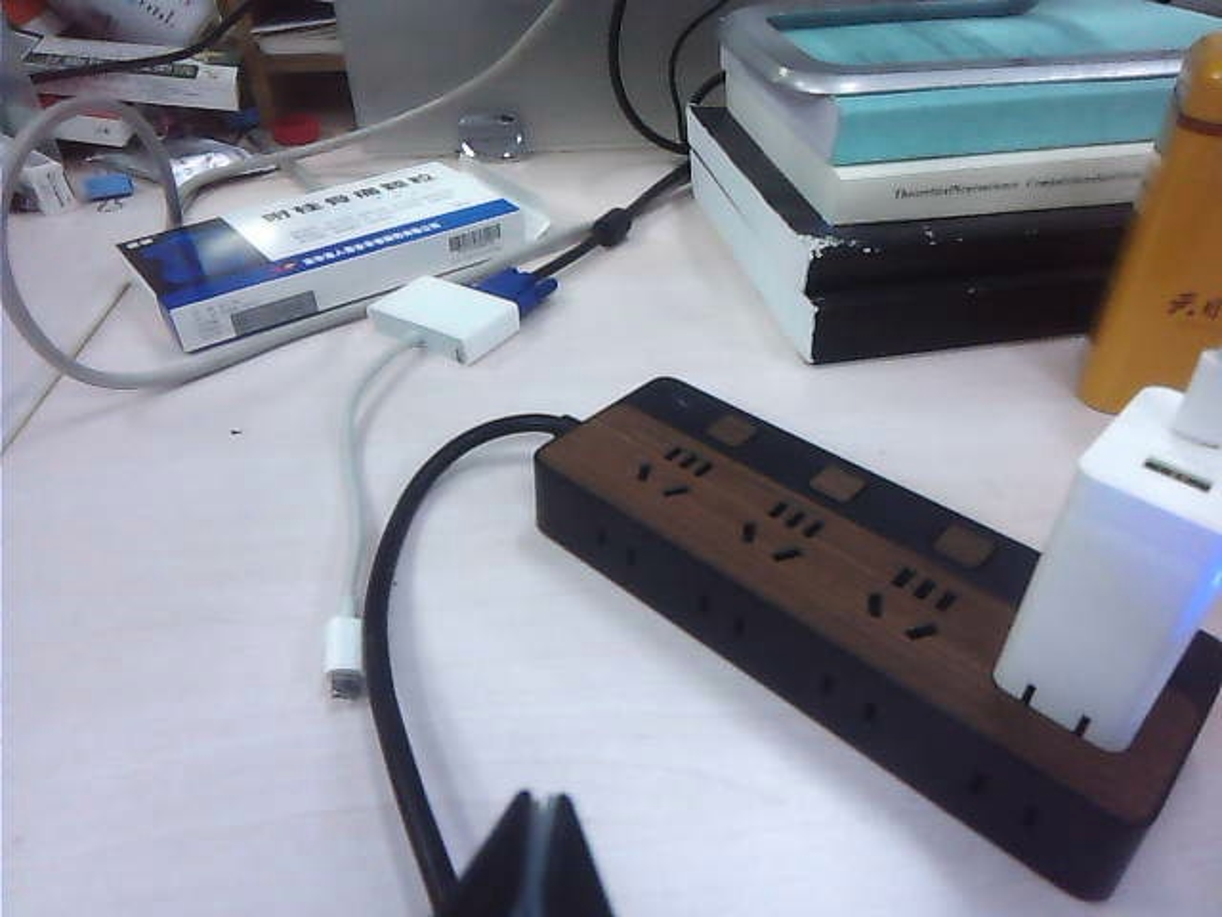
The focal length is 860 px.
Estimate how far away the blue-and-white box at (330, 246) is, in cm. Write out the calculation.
Physical span ≈ 18.8 cm
Opposite edges: (155, 297), (506, 197)
Span in pixels = √((506 − 155)² + (297 − 197)²) = 365 px
Depth = focal length × physical span ÷ span in pixels = 860 × 18.8 ÷ 365 = 44.3 cm
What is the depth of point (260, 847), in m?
0.22
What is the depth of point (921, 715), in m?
0.22
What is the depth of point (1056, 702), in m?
0.20
